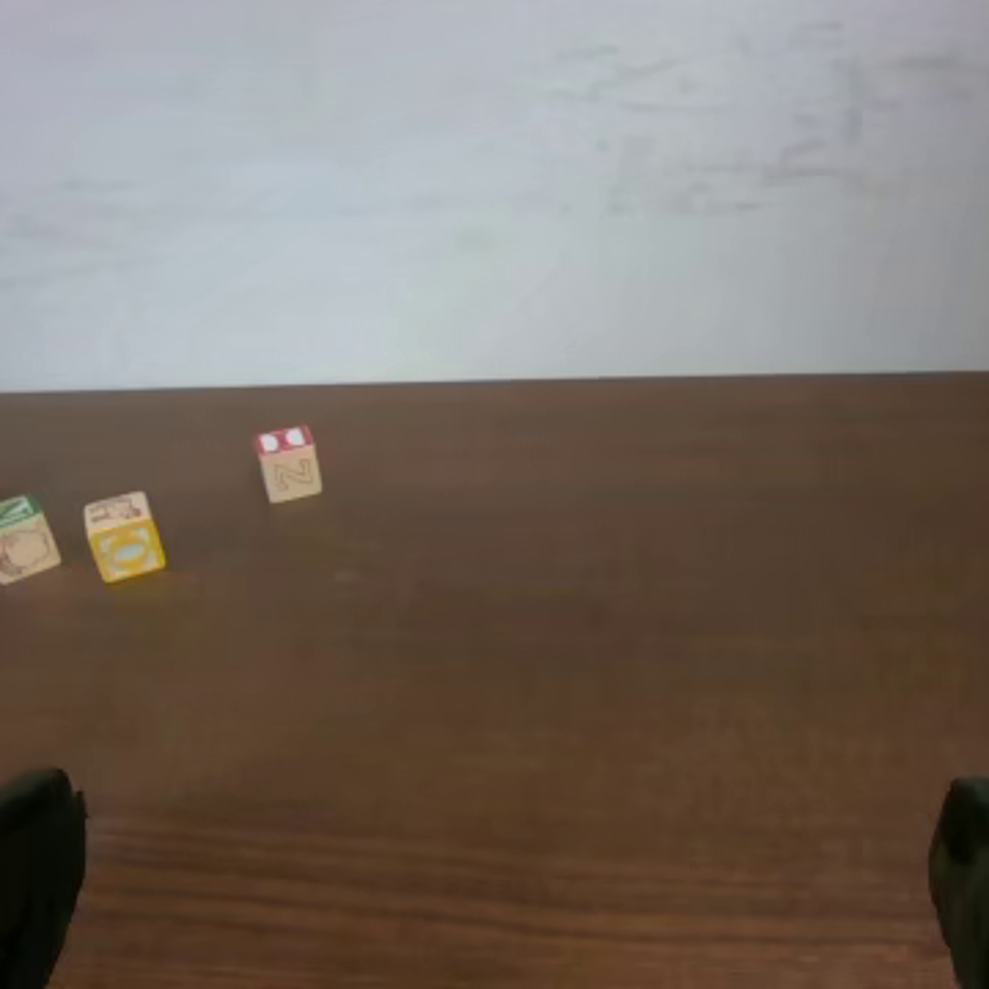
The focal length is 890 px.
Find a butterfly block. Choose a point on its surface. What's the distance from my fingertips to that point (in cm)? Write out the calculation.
Where the fingertips would meet: at (501, 818), depth ≈ 9.5 cm
Butterfly block: at (116, 517), depth ≈ 43.4 cm
Ahead = object depth - fingertip depth = 43.4 - 9.5 = 33.9 cm
Right of the fingertips ≈ -18.8 cm
Down from the fingertips ≈ -2.2 cm
Straight-line distance = √(ahead² + right² + down²) = √(33.9² + (-18.8)² + (-2.2)²) = 38.8 cm
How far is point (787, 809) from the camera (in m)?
0.299
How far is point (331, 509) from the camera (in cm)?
49.2
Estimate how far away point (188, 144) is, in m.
0.565
